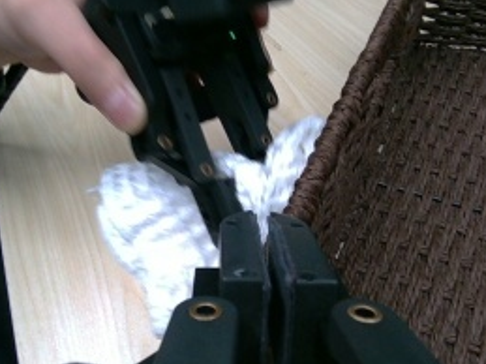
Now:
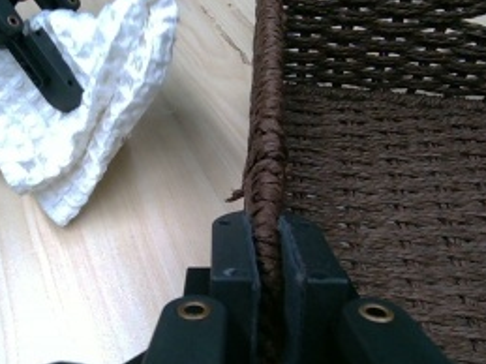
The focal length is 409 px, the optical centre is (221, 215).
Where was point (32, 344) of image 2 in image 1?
[118, 273]
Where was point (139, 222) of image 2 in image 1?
hidden
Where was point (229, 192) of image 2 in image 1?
hidden
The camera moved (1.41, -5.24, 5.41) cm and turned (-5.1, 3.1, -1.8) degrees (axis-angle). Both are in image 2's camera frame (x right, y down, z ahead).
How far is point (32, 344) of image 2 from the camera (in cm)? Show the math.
Match in image 1: (118, 273)
Lens distortion: small
Without the rotation = (118, 273) rotated by (5.1, -3.1, 1.8) degrees = (94, 233)
Shift in y = 233 - 344 = -111 px
Pixels from centre = 233 - 215 = 18 px
Depth = (focal length * move down - pixels from centre * move ahead) / shift = (409 * (-5.24) - 18 * 5.41) / (-111) = (-2143.16 - 97.38) / (-111) = -2240.54 / (-111) = 20.2 cm
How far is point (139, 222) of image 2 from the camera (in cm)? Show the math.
Match in image 1: hidden, so can't triangulate
Depth by eye ~ 23.9 cm
